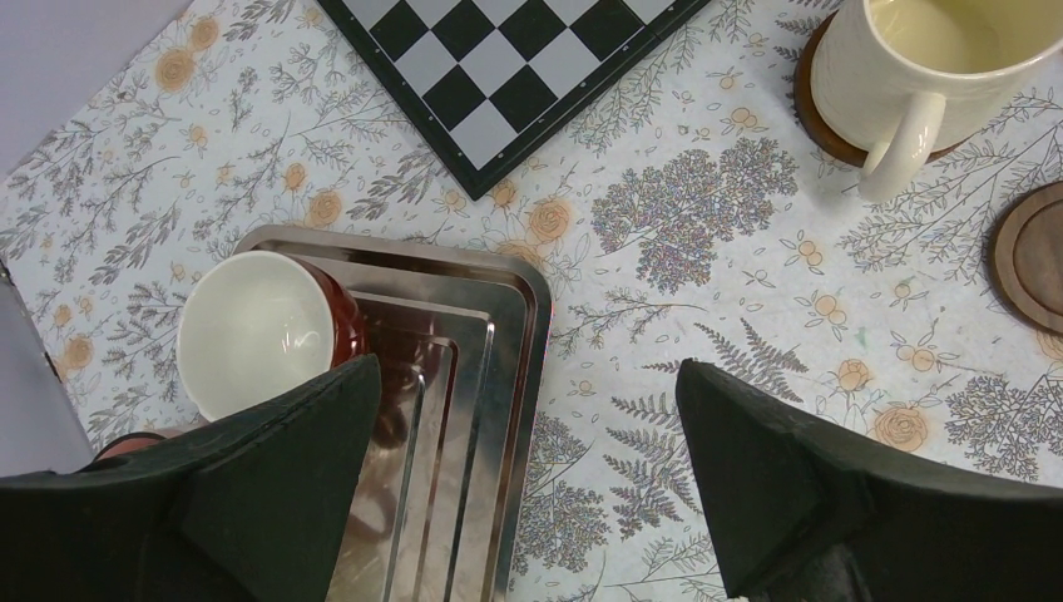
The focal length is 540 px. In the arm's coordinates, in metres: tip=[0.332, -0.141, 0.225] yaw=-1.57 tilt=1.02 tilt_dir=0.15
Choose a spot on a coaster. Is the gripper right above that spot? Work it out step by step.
Coaster: pixel (1028, 243)
Where the gripper would land: (604, 376)
Offset right in the image ~ 0.241 m
Offset up in the image ~ 0.075 m
Image right, in the arm's axes = (cos(yaw), sin(yaw)) = (cos(-1.57), sin(-1.57)) = (0.001, -1.000)
Image up, in the arm's axes = (-sin(yaw), cos(yaw)) = (1.000, 0.001)
Move = offset right * image right + offset up * image up = 0.241 * (0.001, -1.000) + 0.075 * (1.000, 0.001) = (0.075, -0.241) m
New position = tip + move = (0.332, -0.141) + (0.075, -0.241) = (0.407, -0.382) m
Length of the move = sqrt(0.075**2 + (-0.241)**2) = 0.252 m
Lined up (within 0.02 m)? 0.252 >= 0.02, so no
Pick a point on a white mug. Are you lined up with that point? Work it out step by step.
White mug: pixel (888, 49)
Where the gripper would land: (604, 376)
Offset right in the image ~ 0.141 m
Offset up in the image ~ 0.148 m
Image right, in the arm's axes = (cos(yaw), sin(yaw)) = (cos(-1.57), sin(-1.57)) = (0.001, -1.000)
Image up, in the arm's axes = (-sin(yaw), cos(yaw)) = (1.000, 0.001)
Move = offset right * image right + offset up * image up = 0.141 * (0.001, -1.000) + 0.148 * (1.000, 0.001) = (0.148, -0.141) m
New position = tip + move = (0.332, -0.141) + (0.148, -0.141) = (0.480, -0.282) m
Length of the move = sqrt(0.148**2 + (-0.141)**2) = 0.204 m
Lined up (within 0.02 m)? 0.204 >= 0.02, so no
